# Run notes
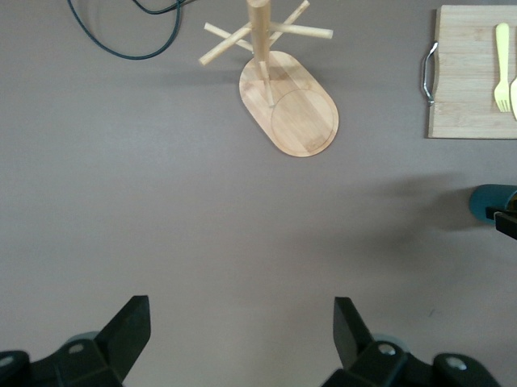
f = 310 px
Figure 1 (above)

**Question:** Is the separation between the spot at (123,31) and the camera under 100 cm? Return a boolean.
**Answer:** True

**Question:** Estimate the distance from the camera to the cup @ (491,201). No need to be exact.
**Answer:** Roughly 57 cm

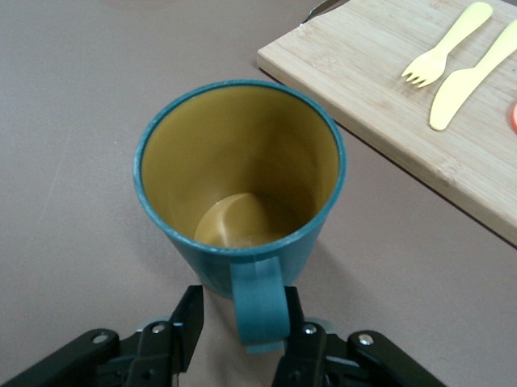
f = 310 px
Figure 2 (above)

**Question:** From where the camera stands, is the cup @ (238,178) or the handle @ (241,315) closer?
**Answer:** The handle

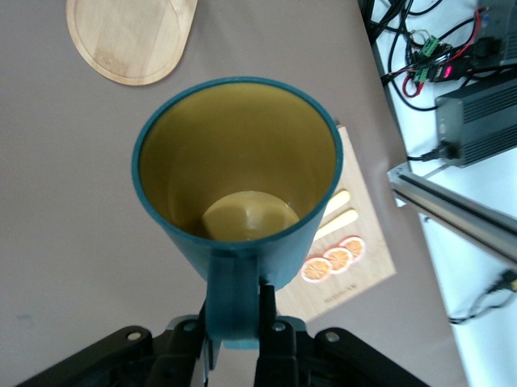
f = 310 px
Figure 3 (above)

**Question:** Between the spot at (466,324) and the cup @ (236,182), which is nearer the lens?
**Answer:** The cup @ (236,182)

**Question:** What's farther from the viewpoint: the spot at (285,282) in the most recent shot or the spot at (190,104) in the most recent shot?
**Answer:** The spot at (285,282) in the most recent shot

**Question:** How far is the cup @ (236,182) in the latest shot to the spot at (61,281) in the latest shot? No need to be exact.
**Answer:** Roughly 45 cm

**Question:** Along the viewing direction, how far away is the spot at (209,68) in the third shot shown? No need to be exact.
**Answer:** Roughly 43 cm

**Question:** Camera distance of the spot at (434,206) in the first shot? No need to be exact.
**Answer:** Roughly 62 cm

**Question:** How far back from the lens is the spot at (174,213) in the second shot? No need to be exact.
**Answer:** Roughly 16 cm

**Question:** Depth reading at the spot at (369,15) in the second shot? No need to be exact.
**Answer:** Roughly 31 cm

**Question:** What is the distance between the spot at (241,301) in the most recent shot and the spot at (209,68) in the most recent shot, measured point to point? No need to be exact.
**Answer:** Roughly 39 cm

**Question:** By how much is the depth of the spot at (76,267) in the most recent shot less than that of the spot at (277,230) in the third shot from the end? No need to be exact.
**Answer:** 14 cm

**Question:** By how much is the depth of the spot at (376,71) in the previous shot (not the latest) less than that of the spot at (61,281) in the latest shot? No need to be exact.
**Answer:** 23 cm

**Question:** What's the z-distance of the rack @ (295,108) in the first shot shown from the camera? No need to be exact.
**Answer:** Roughly 60 cm

